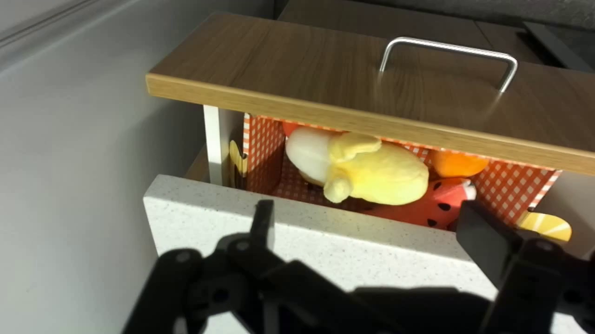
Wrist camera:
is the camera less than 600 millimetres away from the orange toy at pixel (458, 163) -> Yes.
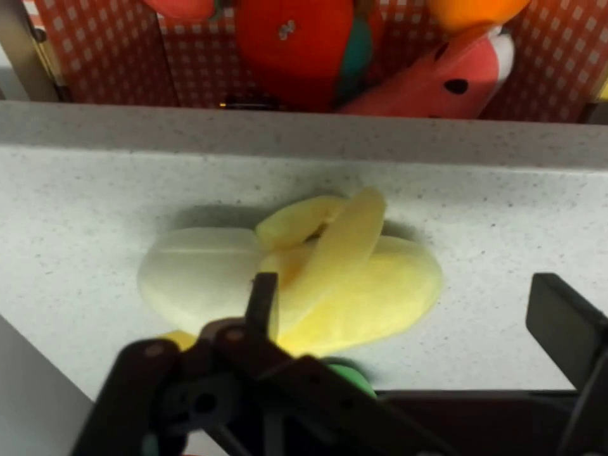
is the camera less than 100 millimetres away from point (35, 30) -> No.
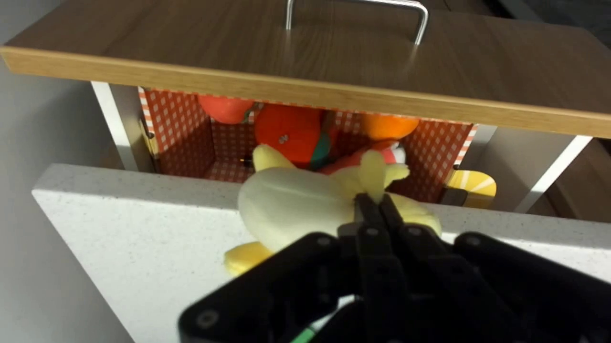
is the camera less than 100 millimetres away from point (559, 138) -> No.
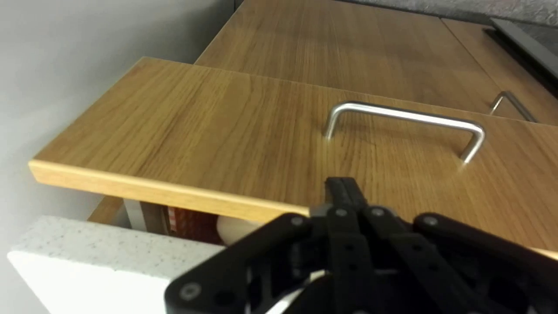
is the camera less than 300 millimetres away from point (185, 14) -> No.
